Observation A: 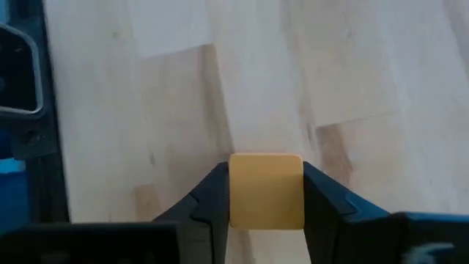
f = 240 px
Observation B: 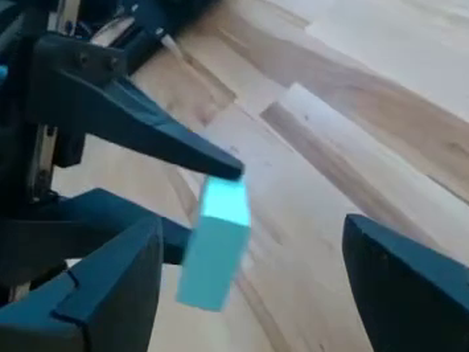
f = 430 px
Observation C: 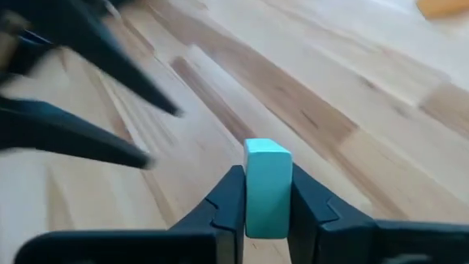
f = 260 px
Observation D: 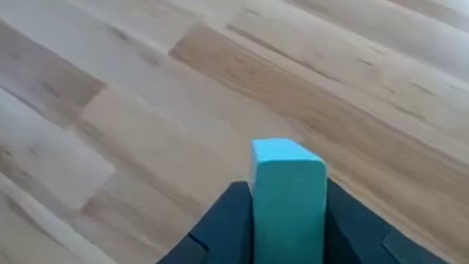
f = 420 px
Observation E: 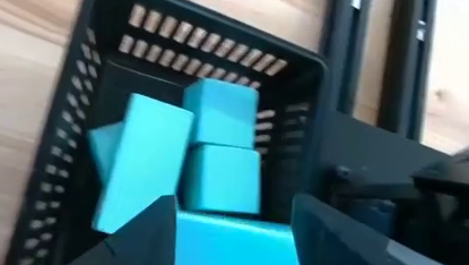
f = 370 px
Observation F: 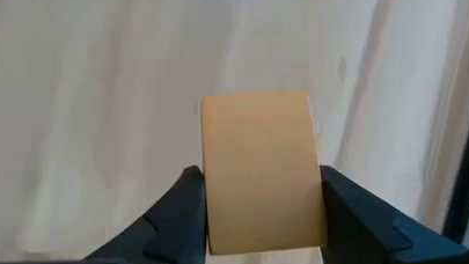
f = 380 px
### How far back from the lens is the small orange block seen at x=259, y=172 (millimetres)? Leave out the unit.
94

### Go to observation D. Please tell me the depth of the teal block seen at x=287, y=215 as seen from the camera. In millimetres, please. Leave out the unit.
85

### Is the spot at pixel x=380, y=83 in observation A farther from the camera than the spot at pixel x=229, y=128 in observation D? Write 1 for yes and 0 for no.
0

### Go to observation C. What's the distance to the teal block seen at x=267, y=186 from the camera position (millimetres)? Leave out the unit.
85

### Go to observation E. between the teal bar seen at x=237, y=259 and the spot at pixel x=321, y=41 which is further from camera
spot at pixel x=321, y=41

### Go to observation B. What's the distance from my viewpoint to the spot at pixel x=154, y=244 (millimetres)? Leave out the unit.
93

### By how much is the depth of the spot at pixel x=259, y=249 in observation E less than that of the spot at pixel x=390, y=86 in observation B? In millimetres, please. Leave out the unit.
187

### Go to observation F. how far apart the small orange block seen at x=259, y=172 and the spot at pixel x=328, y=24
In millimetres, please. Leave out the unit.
177

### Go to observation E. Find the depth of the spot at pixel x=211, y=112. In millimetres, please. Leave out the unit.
169

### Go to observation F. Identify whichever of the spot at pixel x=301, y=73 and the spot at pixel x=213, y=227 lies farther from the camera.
spot at pixel x=301, y=73

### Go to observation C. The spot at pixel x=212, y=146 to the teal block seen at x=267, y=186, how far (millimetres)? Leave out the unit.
182

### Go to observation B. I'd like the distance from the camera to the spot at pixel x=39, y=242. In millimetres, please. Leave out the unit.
159

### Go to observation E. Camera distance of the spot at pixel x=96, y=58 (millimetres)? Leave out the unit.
170

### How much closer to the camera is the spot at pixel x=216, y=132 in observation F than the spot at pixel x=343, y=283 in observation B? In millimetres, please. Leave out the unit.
170

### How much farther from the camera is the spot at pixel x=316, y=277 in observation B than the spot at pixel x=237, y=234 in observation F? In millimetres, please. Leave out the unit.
187

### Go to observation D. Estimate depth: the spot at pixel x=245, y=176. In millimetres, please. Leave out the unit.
262

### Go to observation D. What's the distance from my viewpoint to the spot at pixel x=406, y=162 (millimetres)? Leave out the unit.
261

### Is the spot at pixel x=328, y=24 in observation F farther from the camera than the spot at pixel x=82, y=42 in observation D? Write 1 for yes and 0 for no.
0

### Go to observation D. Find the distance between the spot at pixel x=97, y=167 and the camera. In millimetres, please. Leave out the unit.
269

